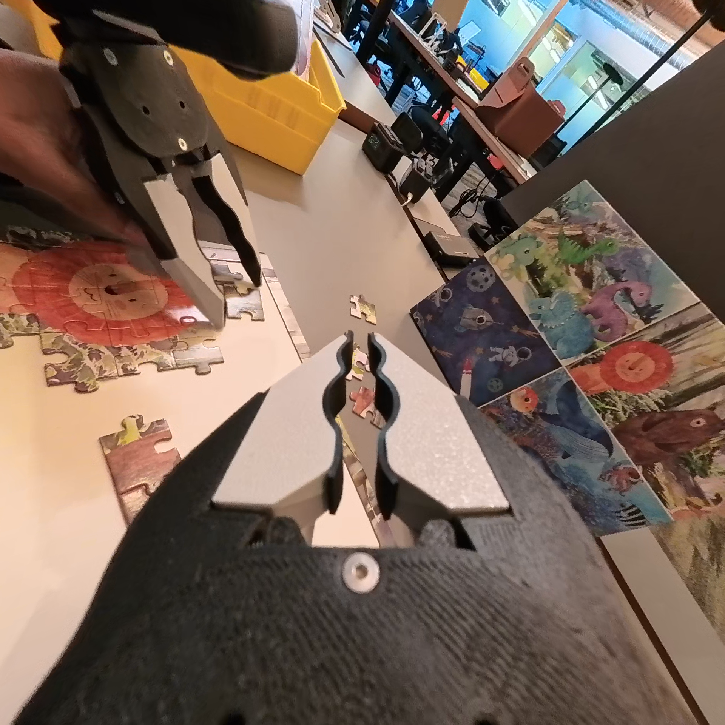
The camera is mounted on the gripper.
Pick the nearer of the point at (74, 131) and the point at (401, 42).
point at (74, 131)
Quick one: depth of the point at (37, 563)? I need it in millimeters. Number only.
133
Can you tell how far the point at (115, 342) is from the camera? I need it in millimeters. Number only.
194
